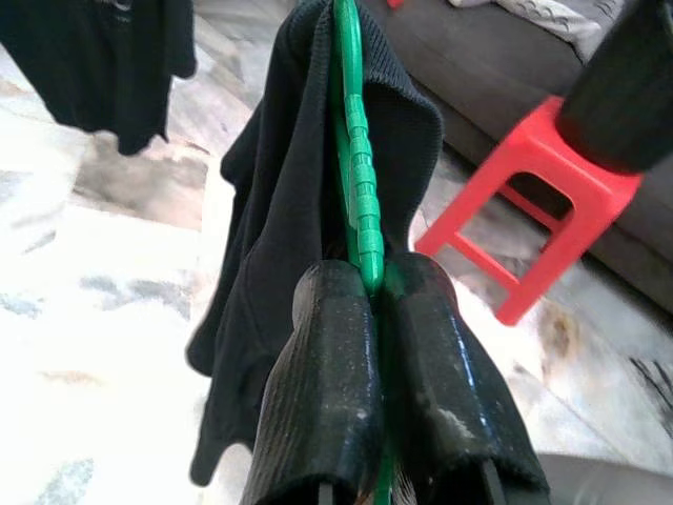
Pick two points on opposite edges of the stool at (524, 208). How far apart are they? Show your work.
True size ≈ 29.6 cm
Endpoints: (480, 167), (577, 258)
Size in the image = sqrt((577 - 480)^2 + (258 - 167)^2) = 133 px
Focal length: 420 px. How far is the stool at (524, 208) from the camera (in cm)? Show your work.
Depth = focal length * true size / size in the image = 420 * 29.6 / 133 = 93.5 cm
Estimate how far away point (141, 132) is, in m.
0.856
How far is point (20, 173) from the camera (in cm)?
100.1
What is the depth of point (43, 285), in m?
0.865
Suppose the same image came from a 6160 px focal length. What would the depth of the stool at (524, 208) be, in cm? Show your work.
Depth = focal length * true size / size in the image = 6160 * 29.6 / 133 = 1370.9 cm
